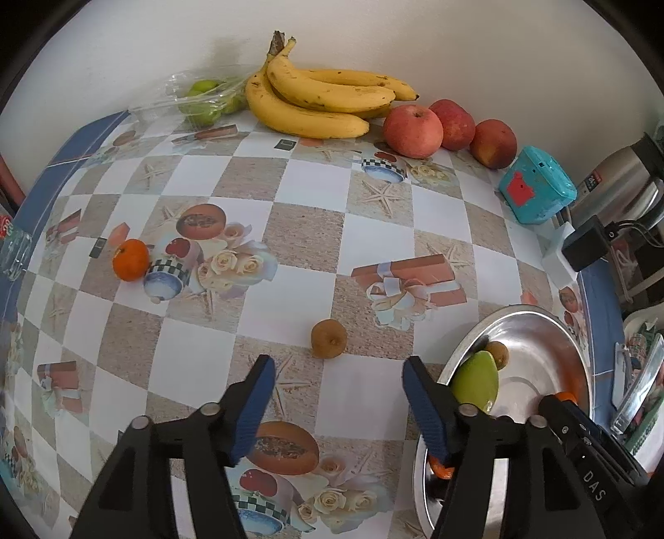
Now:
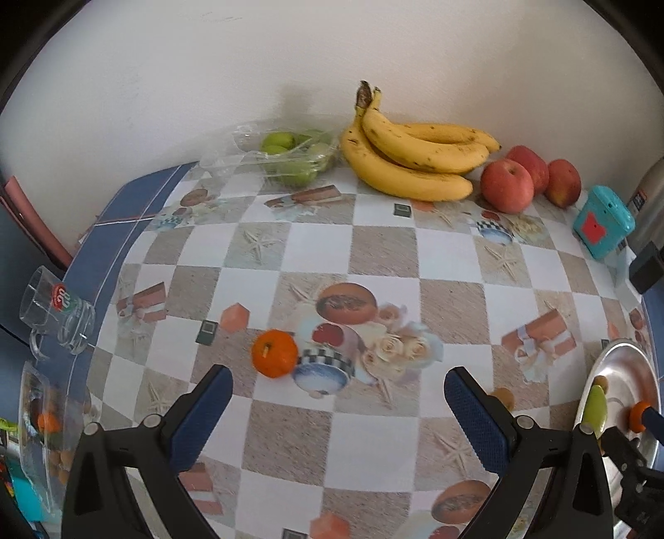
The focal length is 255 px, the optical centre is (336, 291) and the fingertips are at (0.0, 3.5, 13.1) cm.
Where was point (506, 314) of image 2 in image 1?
[366, 246]
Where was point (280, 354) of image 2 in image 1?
[128, 258]
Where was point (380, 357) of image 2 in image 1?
[213, 270]
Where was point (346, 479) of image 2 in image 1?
[165, 386]
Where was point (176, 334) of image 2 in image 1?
[78, 251]
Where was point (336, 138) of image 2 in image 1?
[242, 82]
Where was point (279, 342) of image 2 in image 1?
[131, 247]
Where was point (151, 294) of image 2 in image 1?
[70, 221]
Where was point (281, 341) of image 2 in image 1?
[132, 247]
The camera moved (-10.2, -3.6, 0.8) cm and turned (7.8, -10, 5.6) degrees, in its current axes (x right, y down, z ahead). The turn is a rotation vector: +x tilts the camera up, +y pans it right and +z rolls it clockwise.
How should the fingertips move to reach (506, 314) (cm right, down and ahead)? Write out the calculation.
Match in image 1: (366, 246)
Lens distortion: too large to triangulate
Estimated depth ≈ 20.5 cm
Right of the camera ≈ 16.3 cm
Down from the camera ≈ 2.1 cm
Offset = (right, down, depth) − fingertips = (16.3, 2.1, 20.5) − (0.0, 3.5, 13.1) = (16.3, -1.4, 7.4) cm
Between the fingers? no
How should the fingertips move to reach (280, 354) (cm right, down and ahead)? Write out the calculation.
Match in image 1: (128, 258)
Lens distortion: too large to triangulate
Estimated depth ≈ 18.0 cm
Right of the camera ≈ -4.1 cm
Down from the camera ≈ 4.6 cm
Offset = (right, down, depth) − fingertips = (-4.1, 4.6, 18.0) − (0.0, 3.5, 13.1) = (-4.1, 1.1, 4.9) cm
Between the fingers? no
